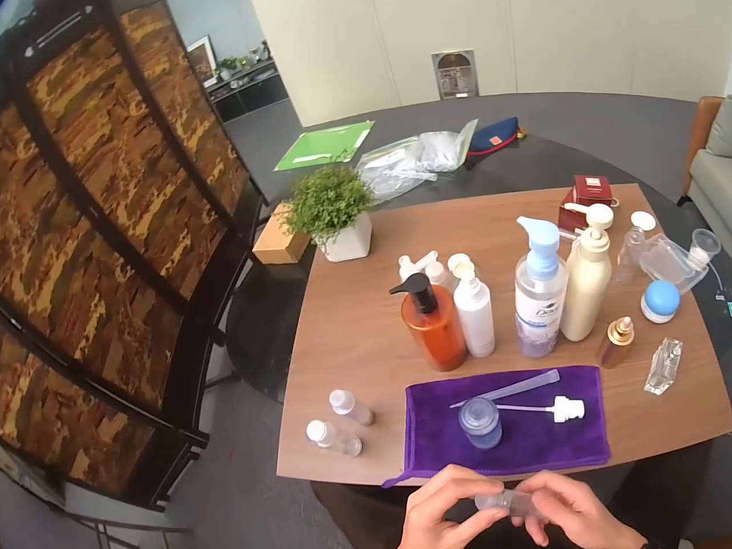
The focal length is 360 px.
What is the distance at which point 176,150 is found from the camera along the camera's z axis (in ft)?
4.21

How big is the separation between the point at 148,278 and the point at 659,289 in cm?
151.8

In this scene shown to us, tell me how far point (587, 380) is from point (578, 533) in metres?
0.23

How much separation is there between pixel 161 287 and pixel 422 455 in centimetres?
122.1

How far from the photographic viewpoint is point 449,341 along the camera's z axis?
18.07 inches

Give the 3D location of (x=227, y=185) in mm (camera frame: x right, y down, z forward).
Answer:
(-710, -435, 1635)

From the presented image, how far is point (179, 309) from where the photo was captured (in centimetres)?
132.3

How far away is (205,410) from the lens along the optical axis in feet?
4.12

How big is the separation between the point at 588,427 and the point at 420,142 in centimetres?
79.3

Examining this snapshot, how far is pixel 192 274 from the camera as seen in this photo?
1.40 meters

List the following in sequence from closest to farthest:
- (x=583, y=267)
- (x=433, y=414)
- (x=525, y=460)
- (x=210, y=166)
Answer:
(x=583, y=267), (x=525, y=460), (x=433, y=414), (x=210, y=166)

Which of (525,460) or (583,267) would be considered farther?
(525,460)

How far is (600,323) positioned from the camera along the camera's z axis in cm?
45.4

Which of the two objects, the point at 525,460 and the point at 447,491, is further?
the point at 525,460

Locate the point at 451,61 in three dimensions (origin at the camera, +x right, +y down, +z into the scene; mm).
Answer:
(455, -1362, 1911)

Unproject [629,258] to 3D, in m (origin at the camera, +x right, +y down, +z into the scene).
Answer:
(0.431, -0.031, 0.468)

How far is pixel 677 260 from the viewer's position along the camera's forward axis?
437mm

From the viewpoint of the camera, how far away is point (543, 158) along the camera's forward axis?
2.514 feet

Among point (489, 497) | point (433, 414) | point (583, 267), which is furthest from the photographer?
point (433, 414)

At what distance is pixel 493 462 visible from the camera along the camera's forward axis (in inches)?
15.52

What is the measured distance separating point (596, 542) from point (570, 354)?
278 mm

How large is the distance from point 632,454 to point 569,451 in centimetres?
9.5
